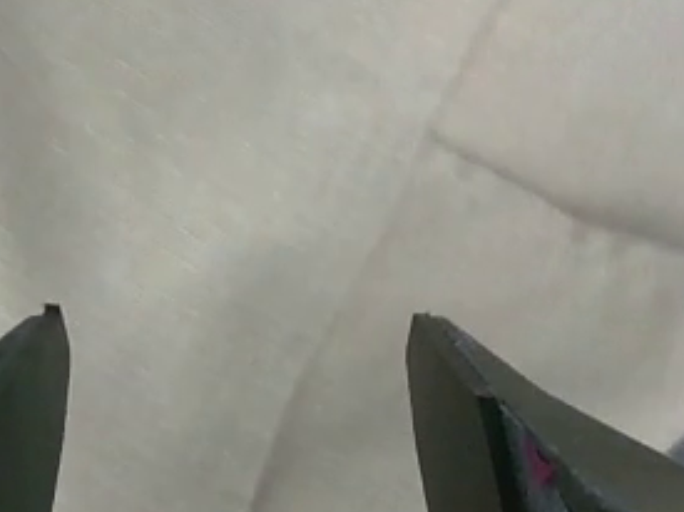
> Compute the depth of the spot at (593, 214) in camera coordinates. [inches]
10.6 in.
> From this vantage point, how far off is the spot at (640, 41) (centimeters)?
27.3 cm.
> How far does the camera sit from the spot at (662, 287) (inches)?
10.9 in.
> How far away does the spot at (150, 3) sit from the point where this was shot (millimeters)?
235 mm.
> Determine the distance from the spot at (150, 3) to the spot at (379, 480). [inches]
5.3 in.
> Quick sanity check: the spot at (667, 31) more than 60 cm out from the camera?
No.
